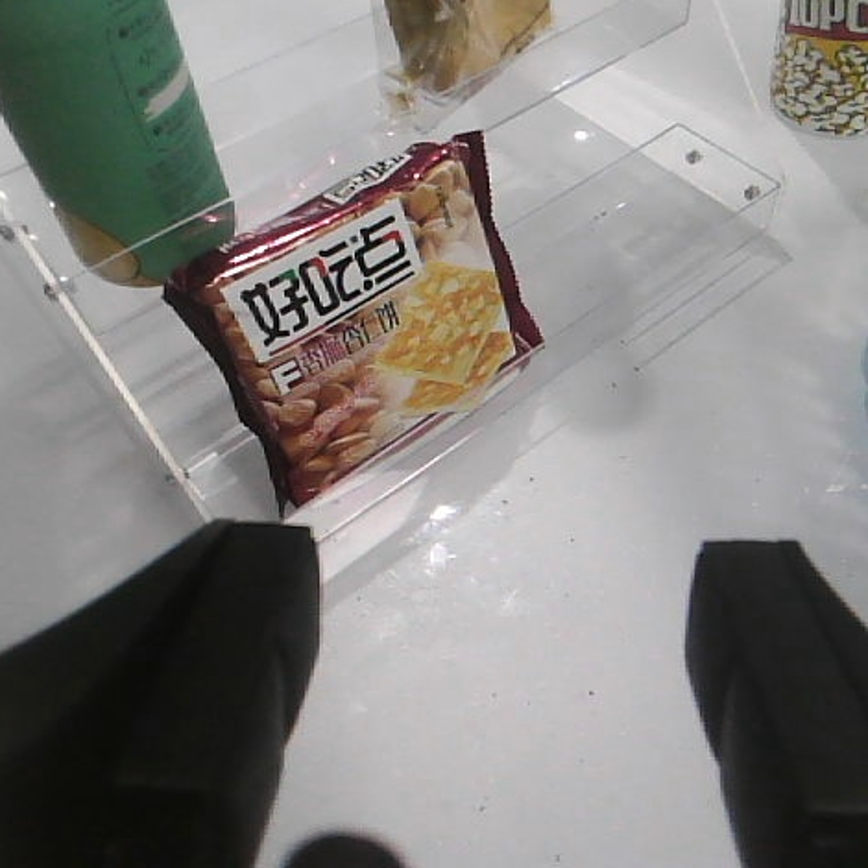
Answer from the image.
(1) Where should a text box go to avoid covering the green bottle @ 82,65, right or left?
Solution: Right
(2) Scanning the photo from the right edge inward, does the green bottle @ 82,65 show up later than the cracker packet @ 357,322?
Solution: Yes
